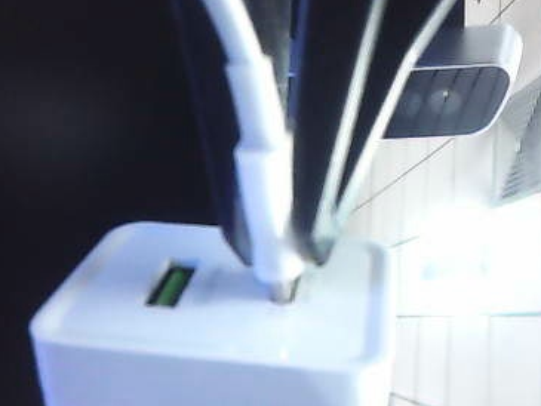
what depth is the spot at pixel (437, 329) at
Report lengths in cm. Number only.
387.3
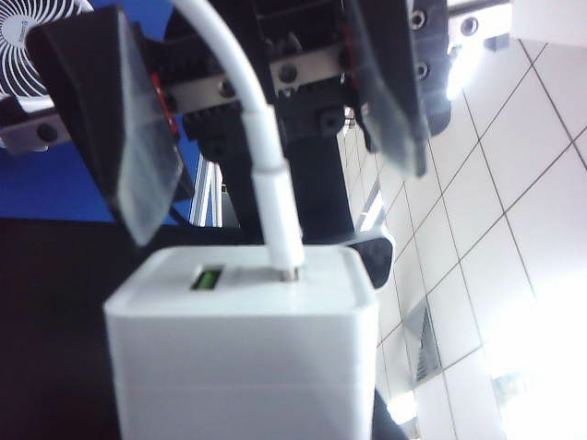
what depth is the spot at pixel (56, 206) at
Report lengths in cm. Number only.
66.4
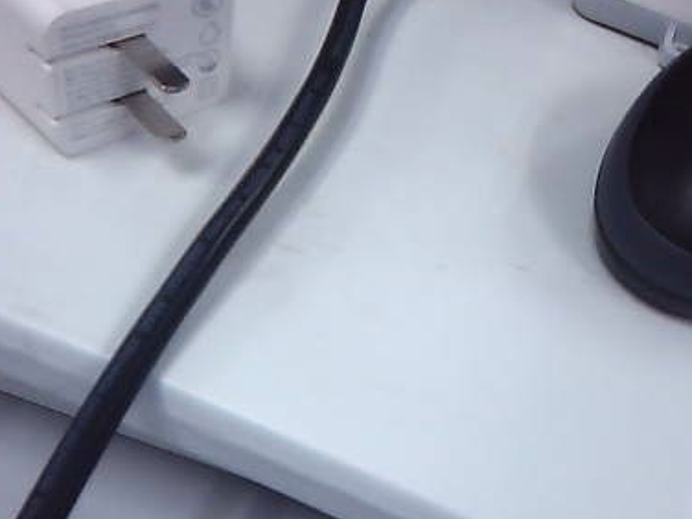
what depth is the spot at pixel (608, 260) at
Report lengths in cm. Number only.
17.8
